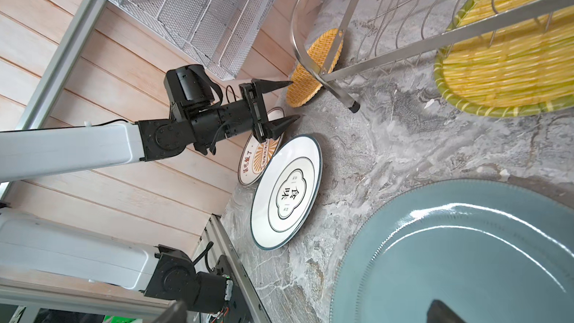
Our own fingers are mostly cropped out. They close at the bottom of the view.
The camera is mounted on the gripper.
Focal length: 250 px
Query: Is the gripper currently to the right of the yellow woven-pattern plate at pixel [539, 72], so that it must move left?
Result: No
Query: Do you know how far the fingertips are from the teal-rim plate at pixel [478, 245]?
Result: 165mm in a straight line.
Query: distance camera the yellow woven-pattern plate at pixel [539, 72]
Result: It's about 201mm away.
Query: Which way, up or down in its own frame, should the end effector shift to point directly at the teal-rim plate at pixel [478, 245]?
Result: It's down.
